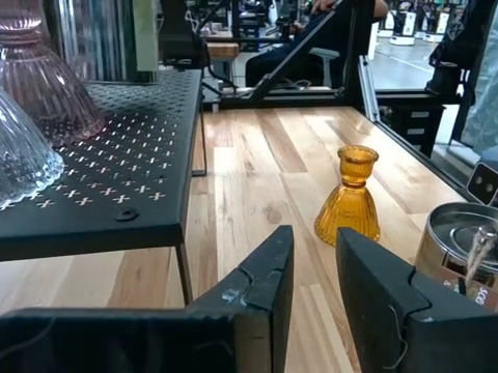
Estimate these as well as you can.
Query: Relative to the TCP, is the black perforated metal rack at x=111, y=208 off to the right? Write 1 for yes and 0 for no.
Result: 0
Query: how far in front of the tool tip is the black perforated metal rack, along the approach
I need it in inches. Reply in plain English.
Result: Looks like 1.7 inches.
